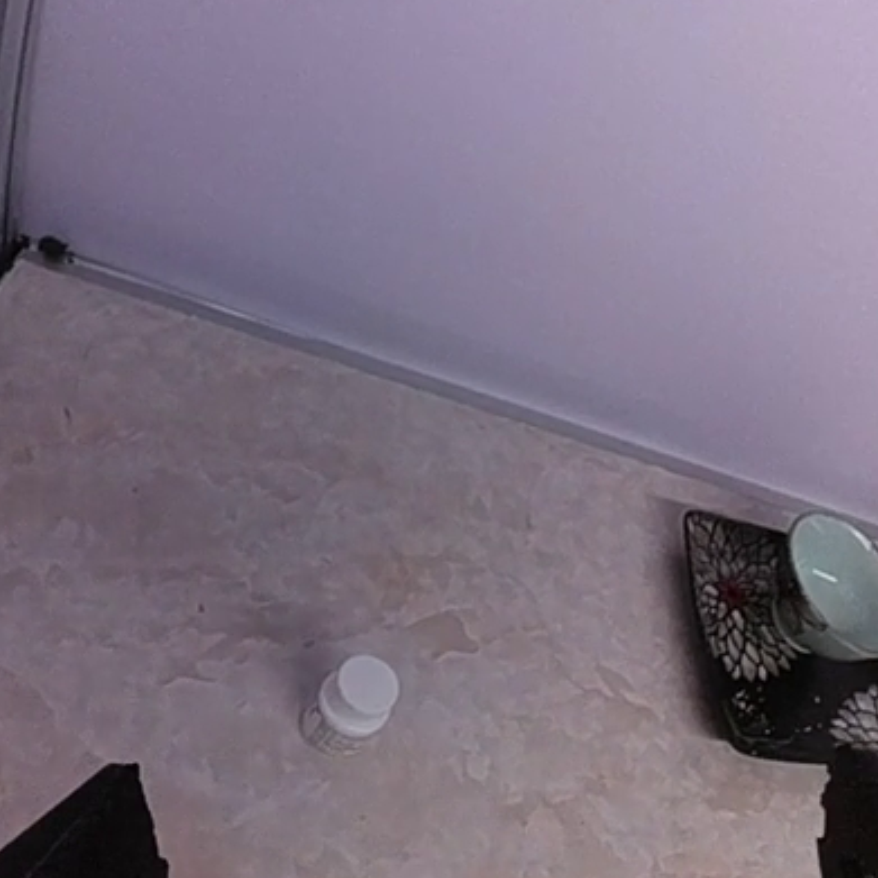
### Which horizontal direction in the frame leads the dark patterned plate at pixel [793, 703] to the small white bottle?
left

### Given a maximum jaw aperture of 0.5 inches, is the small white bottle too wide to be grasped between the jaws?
yes

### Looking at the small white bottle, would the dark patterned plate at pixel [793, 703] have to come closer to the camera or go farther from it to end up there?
closer

